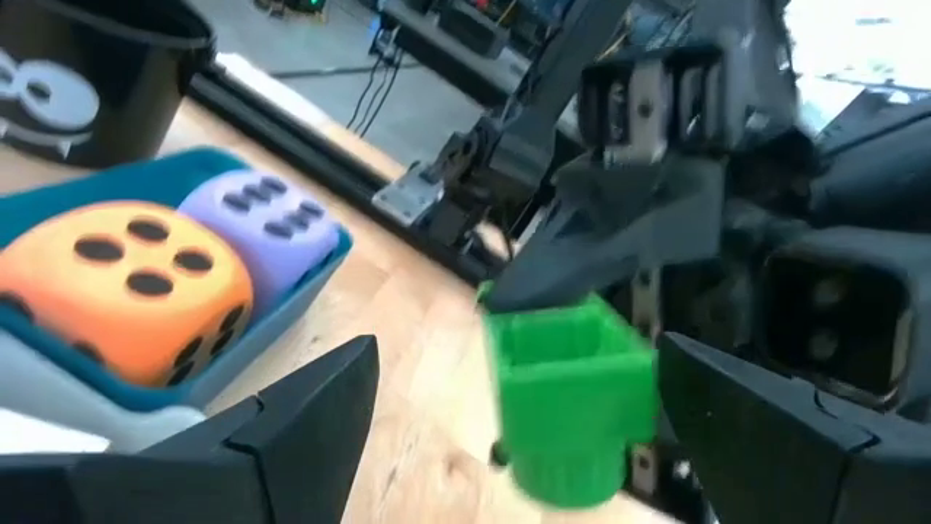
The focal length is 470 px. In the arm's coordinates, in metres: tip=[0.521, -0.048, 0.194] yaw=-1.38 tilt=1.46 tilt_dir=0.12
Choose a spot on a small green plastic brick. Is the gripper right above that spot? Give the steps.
Small green plastic brick: pixel (560, 450)
Going straight down, the gripper lands at: (506, 357)
Error right in the image ≈ 0.014 m
Error up in the image ≈ -0.019 m
Image right, in the arm's axes = (cos(yaw), sin(yaw)) = (cos(-1.38), sin(-1.38)) = (0.190, -0.982)
Image up, in the arm's axes = (-sin(yaw), cos(yaw)) = (0.982, 0.190)
Move = error right × image right + error up × image up = 0.014 × (0.190, -0.982) + (-0.019) × (0.982, 0.190) = (-0.016, -0.017) m
New position = tip + move = (0.521, -0.048) + (-0.016, -0.017) = (0.505, -0.065) m
Distance to move = √((-0.016)² + (-0.017)²) = 0.023 m
Lined up (within 0.02 m)? 0.023 ≥ 0.02, so no
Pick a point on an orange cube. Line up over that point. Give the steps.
Orange cube: pixel (121, 275)
Going straight down, the gripper lands at: (506, 357)
Error right in the image ≈ -0.118 m
Error up in the image ≈ 0.083 m
Image right, in the arm's axes = (cos(yaw), sin(yaw)) = (cos(-1.38), sin(-1.38)) = (0.190, -0.982)
Image up, in the arm's axes = (-sin(yaw), cos(yaw)) = (0.982, 0.190)
Move = error right × image right + error up × image up = -0.118 × (0.190, -0.982) + 0.083 × (0.982, 0.190) = (0.059, 0.132) m
New position = tip + move = (0.521, -0.048) + (0.059, 0.132) = (0.580, 0.084) m
Distance to move = √(0.059² + 0.132²) = 0.145 m
Lined up before moving (within 0.02 m)? 0.145 ≥ 0.02, so no
